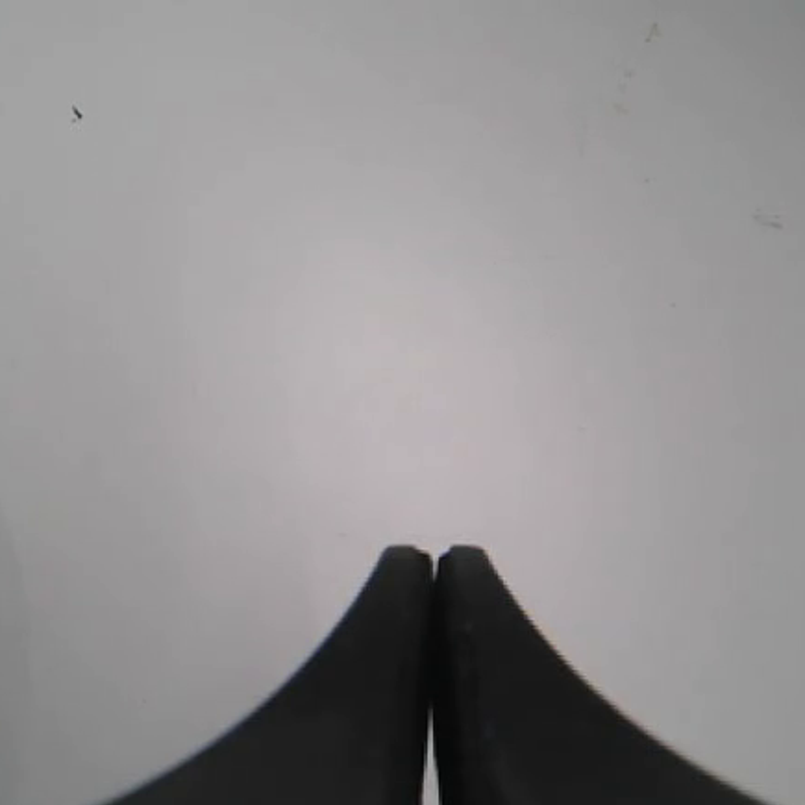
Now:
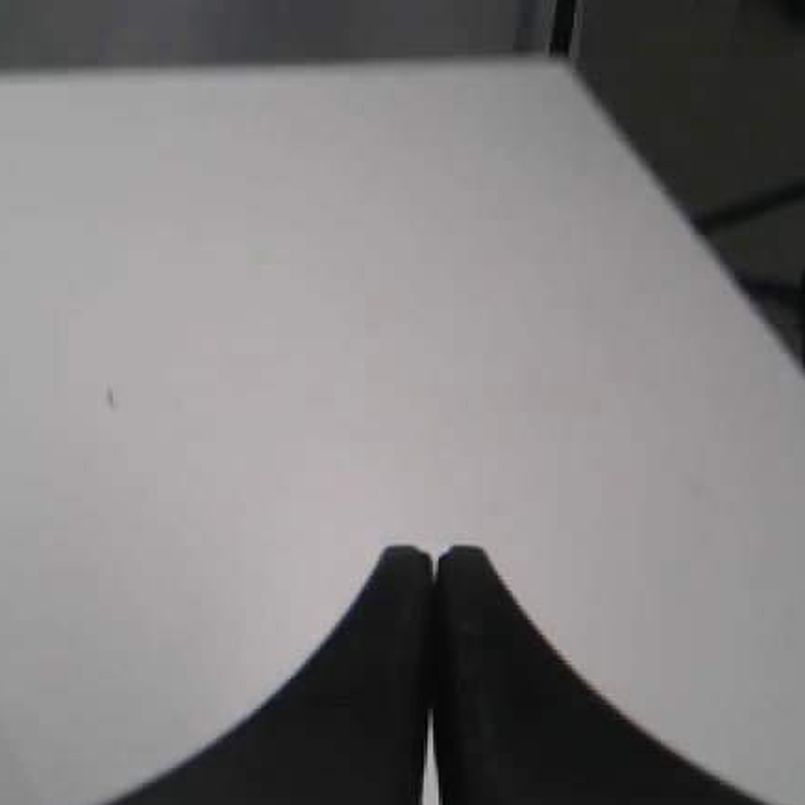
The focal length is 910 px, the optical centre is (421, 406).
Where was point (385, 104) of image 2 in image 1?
out of view
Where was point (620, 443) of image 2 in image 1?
[682, 173]
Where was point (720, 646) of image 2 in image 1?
[787, 403]
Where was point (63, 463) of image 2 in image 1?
[25, 188]
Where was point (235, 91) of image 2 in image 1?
out of view
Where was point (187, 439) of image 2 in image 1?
[170, 163]
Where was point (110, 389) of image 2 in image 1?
[75, 102]
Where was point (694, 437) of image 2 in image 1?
[770, 167]
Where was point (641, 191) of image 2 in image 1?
out of view
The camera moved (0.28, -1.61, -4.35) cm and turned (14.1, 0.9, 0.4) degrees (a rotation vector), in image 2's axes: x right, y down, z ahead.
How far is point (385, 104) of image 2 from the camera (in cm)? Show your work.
Match in image 1: out of view, so can't triangulate
Depth by eye ≈ 56.1 cm
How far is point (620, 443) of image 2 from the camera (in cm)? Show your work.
Match in image 1: (682, 173)
Lens distortion: small
Corrected for the turn = (682, 173) rotated by (-14.1, -0.9, -0.4) degrees = (658, 401)
Disparity in y = 401 − 443 = -42 px
Pixels from centre = 401 − 406 = -5 px
Depth = (focal length × move down − pixels from centre × move ahead) / disparity = (910 × (-1.61) − (-5) × (-4.35)) / (-42) = (-1465.1 − 21.75) / (-42) = -1486.85 / (-42) = 35.4 cm
